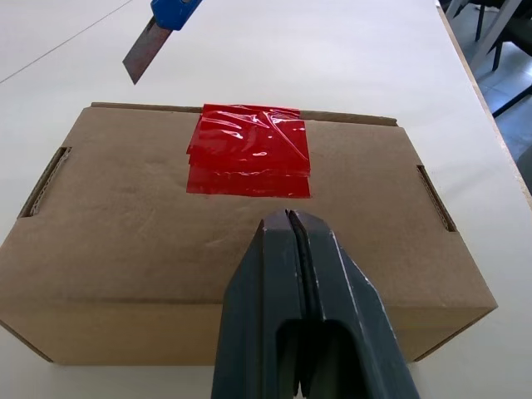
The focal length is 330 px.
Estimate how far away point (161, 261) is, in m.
0.10
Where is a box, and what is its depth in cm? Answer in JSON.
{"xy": [119, 261], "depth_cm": 9.5}
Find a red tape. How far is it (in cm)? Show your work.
Position in the image: (248, 150)
Endpoints: (188, 149), (307, 152)
Size in pixels = sqrt((307 - 188)^2 + (152 - 149)^2) = 119 px
Real size ≈ 4.9 cm
Distance = focal length * real size / size in pixels = 330 * 4.9 / 119 = 13.6 cm
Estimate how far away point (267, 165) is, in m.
0.13
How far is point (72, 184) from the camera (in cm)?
11.6
